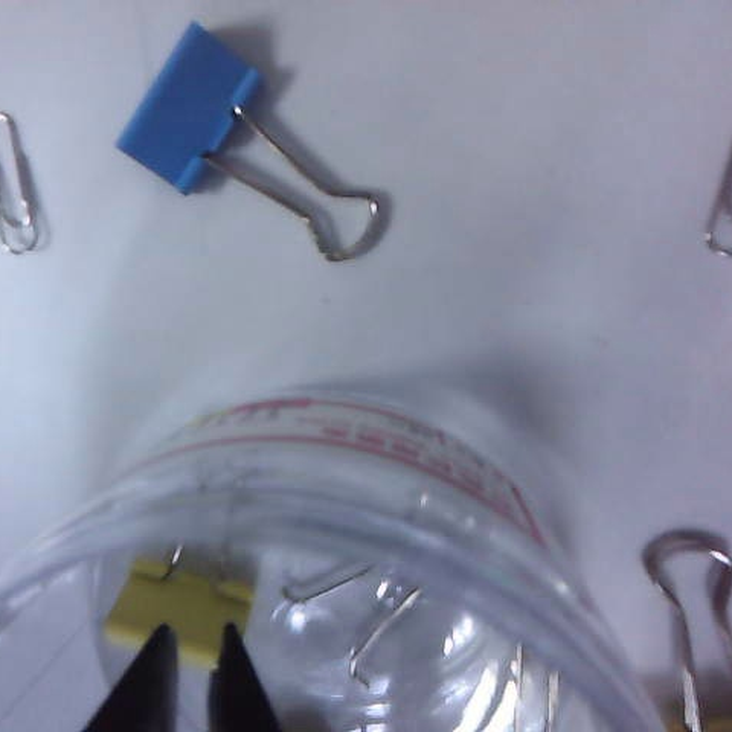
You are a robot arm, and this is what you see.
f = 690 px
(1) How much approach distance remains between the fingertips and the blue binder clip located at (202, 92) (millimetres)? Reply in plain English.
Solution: Along the gripper's pointing direction, the blue binder clip located at (202, 92) lies ahead of the fingertips by 69 millimetres.
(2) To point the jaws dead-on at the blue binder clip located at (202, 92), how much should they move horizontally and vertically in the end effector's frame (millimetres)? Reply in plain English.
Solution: The in-plane displacement from the gripper axis to the blue binder clip located at (202, 92) amounts to 4 millimetres to the left and 58 millimetres up.
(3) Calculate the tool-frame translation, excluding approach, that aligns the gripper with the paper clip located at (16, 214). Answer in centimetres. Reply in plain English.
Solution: To center the paper clip located at (16, 214) on the tool axis, the gripper moves 4.3 centimetres to the left and 3.4 centimetres up.
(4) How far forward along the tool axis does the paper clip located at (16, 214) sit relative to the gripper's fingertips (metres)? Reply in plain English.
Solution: The gripper's remaining advance to be level with the paper clip located at (16, 214) is 0.073 metres.
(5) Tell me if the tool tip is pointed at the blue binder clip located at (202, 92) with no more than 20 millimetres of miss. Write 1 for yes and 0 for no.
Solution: 0
